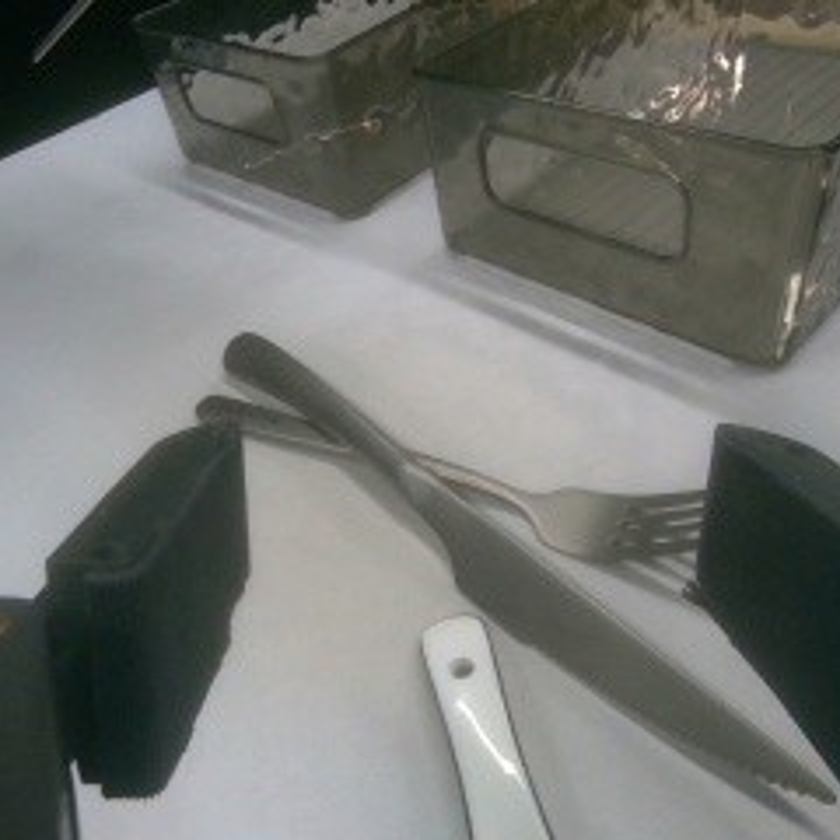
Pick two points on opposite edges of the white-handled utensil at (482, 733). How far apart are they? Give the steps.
True size ~ 1.4 cm
Edges: (453, 743), (513, 724)
Size in the image = sqrt((513 - 453)**2 + (743 - 724)**2) = 63 px
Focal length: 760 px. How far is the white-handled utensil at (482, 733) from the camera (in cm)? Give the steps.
Distance = focal length * true size / size in the image = 760 * 1.4 / 63 = 16.9 cm
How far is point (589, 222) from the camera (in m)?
0.260
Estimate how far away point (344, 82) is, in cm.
32.4
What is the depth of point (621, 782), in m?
0.168
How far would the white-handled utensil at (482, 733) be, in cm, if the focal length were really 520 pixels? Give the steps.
Distance = focal length * true size / size in the image = 520 * 1.4 / 63 = 11.6 cm
